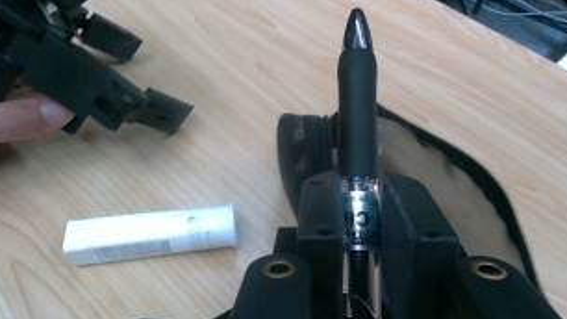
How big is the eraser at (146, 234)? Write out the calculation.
Actual span: about 8.8 cm
Endpoints: (63, 244), (234, 225)
Span in pixels = sqrt((234 - 63)^2 + (244 - 225)^2) = 172 px
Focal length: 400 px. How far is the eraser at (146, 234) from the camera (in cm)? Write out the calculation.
Distance from the camera = focal length * actual span / span in pixels = 400 * 8.8 / 172 = 20.5 cm
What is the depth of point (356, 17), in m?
0.14
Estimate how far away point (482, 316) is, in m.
0.06
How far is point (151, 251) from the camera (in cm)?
22.1
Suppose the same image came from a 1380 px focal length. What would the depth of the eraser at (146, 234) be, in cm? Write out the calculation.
Distance from the camera = focal length * actual span / span in pixels = 1380 * 8.8 / 172 = 70.6 cm
